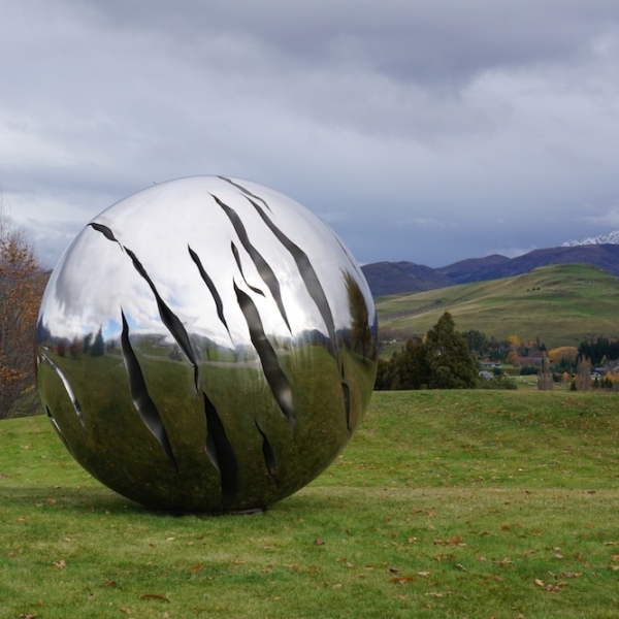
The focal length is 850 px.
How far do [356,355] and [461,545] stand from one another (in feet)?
9.38

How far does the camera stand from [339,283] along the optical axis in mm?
11633

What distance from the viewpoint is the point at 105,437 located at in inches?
444

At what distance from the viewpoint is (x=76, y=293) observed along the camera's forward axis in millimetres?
11289

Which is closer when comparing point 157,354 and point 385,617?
point 385,617

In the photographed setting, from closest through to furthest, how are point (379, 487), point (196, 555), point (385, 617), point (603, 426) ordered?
point (385, 617), point (196, 555), point (379, 487), point (603, 426)

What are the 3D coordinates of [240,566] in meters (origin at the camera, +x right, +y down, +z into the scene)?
(-0.78, 2.94, 9.75)

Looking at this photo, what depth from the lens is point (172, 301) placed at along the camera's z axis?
10.7 meters

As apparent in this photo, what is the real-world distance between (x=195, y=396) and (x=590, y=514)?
6.75 meters

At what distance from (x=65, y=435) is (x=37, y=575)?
2996 mm

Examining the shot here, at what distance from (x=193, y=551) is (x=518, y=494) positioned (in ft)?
30.6

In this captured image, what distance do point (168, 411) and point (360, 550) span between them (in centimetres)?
300

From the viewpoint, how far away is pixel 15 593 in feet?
27.8

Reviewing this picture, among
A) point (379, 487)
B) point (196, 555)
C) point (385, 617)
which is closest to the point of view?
point (385, 617)

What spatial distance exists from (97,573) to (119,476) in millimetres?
2481

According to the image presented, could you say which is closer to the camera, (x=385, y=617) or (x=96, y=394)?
(x=385, y=617)

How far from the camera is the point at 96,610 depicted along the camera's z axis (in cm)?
808

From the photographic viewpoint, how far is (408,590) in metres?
9.05

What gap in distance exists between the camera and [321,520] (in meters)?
12.4

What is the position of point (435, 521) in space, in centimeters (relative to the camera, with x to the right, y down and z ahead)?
(187, 313, 1262)

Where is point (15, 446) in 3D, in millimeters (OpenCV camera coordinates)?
(-10723, 4994, 31203)

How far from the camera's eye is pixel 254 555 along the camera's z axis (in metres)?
10.3

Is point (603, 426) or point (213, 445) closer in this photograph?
point (213, 445)
